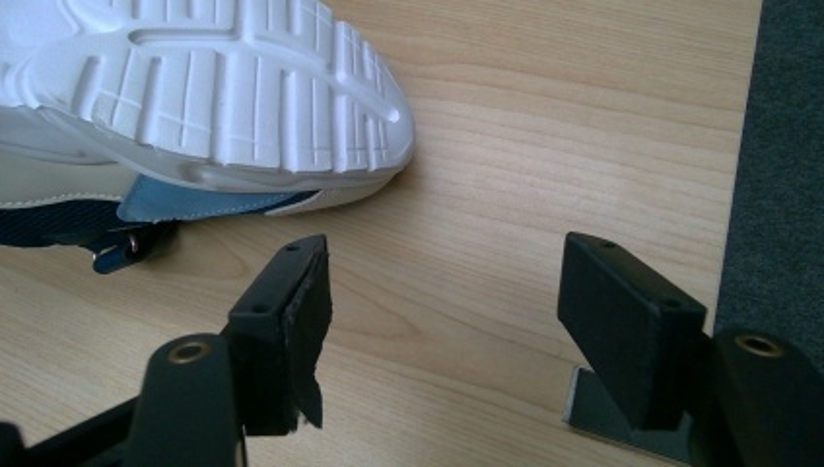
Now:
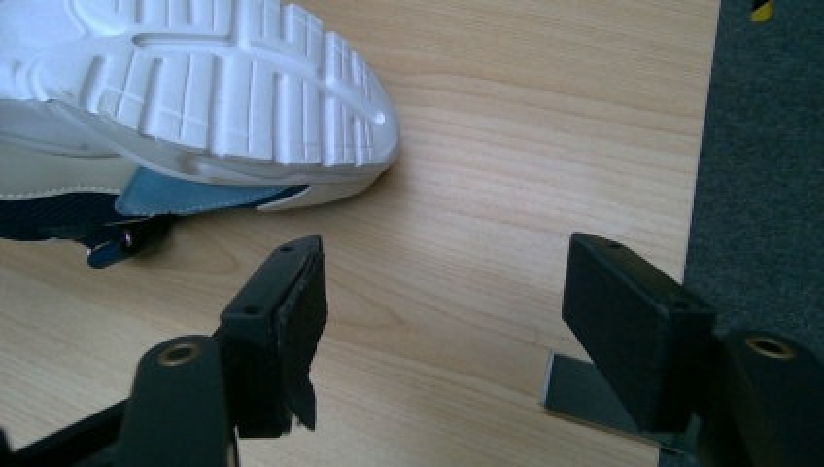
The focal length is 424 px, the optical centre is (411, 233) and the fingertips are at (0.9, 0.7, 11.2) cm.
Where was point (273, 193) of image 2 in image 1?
[281, 199]
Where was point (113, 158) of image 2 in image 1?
[112, 165]
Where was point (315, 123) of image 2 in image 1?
[326, 125]
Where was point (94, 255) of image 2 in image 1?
[99, 261]
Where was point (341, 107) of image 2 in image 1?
[352, 106]
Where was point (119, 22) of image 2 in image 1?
[115, 17]
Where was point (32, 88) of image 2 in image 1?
[22, 94]
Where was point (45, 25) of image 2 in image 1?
[37, 21]
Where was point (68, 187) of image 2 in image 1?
[68, 195]
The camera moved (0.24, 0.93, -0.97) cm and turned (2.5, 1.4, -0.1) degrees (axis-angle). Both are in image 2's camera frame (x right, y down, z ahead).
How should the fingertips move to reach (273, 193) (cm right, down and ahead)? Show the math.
In image 1: (281, 199)
Lens distortion: small
With the camera's turn undone = (281, 199) rotated by (-2.5, -1.4, 0.1) degrees = (270, 217)
Shift in y = 217 - 193 = 24 px
Pixels from centre = 217 - 233 = -16 px
Depth = (focal length × move down - pixels from centre × move ahead) / shift = (424 × 0.93 - (-16) × (-0.97)) / 24 = (394.32 - 15.52) / 24 = 378.8 / 24 = 15.8 cm
Right of the camera = (x - centre x) × depth / focal length = (273 - 411) × 15.8 / 424 = -5.1 cm
Down from the camera = (y - centre y) × depth / focal length = (193 - 233) × 15.8 / 424 = -1.5 cm
From the fingertips = (right, down, depth) - fingertips = (-5.1, -1.5, 15.8) - (0.9, 0.7, 11.2) = (-6.0, -2.2, 4.6) cm
If I closed now, would that point be between the fingertips? no
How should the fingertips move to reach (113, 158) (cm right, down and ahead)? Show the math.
In image 1: (112, 165)
Lens distortion: small
With the camera's turn undone = (112, 165) rotated by (-2.5, -1.4, 0.1) degrees = (98, 182)
Shift in y = 182 - 158 = 24 px
Pixels from centre = 182 - 233 = -51 px
Depth = (focal length × move down - pixels from centre × move ahead) / shift = (424 × 0.93 - (-51) × (-0.97)) / 24 = (394.32 - 49.47) / 24 = 344.85 / 24 = 14.4 cm
Right of the camera = (x - centre x) × depth / focal length = (113 - 411) × 14.4 / 424 = -10.1 cm
Down from the camera = (y - centre y) × depth / focal length = (158 - 233) × 14.4 / 424 = -2.5 cm
From the fingertips = (right, down, depth) - fingertips = (-10.1, -2.5, 14.4) - (0.9, 0.7, 11.2) = (-11.0, -3.2, 3.2) cm
If I closed now, would that point be between the fingertips? no
